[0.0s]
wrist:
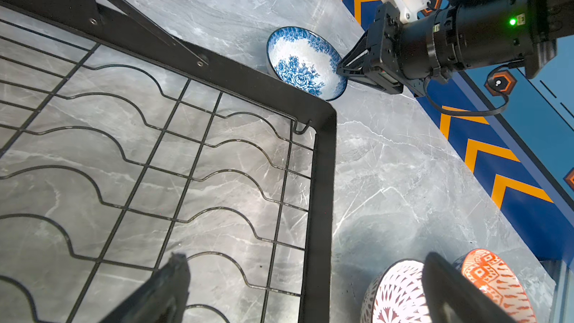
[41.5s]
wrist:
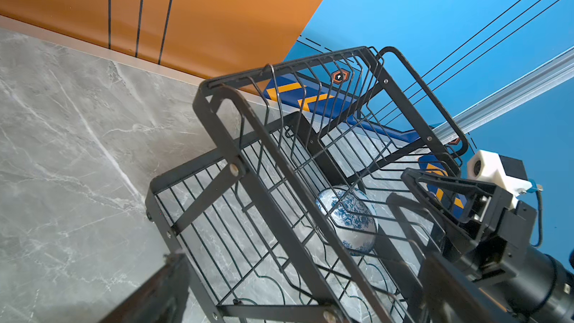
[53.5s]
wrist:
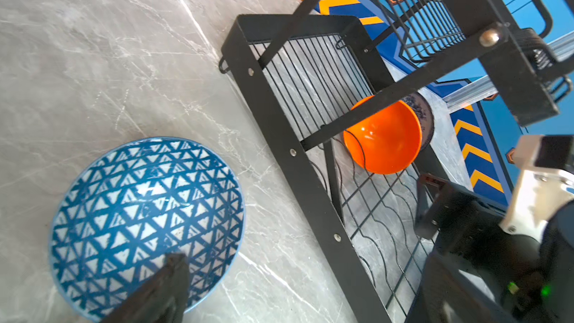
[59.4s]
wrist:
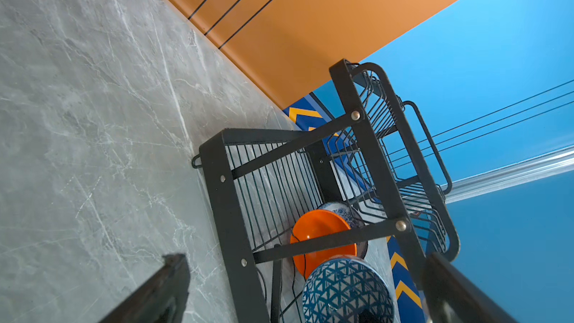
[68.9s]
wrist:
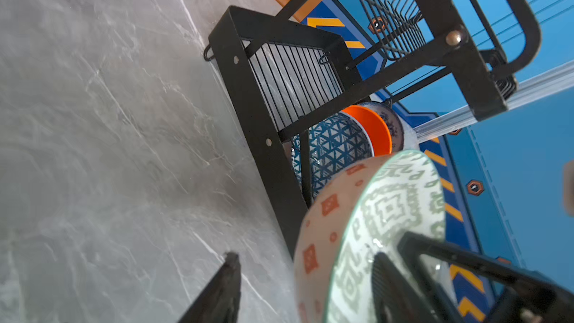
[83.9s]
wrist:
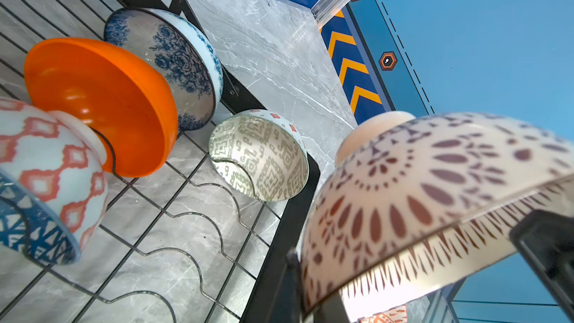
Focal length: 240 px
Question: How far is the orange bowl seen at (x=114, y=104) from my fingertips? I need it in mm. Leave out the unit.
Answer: 211

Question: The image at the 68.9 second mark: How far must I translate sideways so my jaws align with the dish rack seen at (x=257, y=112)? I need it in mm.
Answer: left 52

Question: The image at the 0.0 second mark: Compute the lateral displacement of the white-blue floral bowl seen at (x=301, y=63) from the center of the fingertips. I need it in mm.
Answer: left 5

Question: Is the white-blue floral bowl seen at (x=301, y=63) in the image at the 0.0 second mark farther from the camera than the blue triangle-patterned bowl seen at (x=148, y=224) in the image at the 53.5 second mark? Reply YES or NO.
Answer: YES.

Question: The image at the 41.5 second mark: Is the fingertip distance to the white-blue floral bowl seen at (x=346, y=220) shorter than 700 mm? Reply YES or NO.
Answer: YES.

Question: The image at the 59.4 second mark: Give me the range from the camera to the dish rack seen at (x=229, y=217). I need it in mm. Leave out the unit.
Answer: 295

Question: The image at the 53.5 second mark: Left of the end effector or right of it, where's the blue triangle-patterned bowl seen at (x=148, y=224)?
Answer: left

